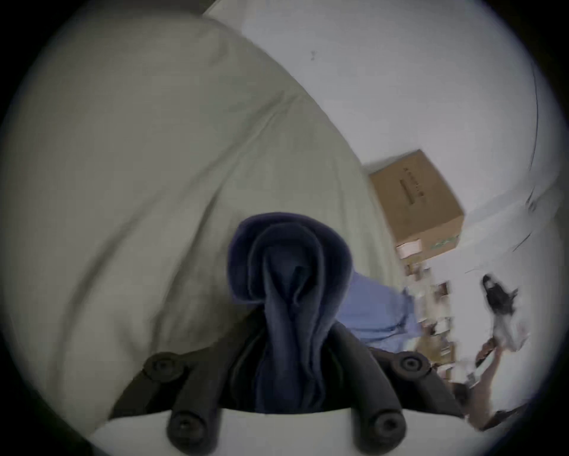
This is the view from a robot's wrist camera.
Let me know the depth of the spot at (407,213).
About 84.5 centimeters

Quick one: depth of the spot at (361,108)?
About 75.0 centimeters

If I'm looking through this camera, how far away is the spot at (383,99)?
About 67.1 centimeters

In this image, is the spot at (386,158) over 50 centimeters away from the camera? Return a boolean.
True

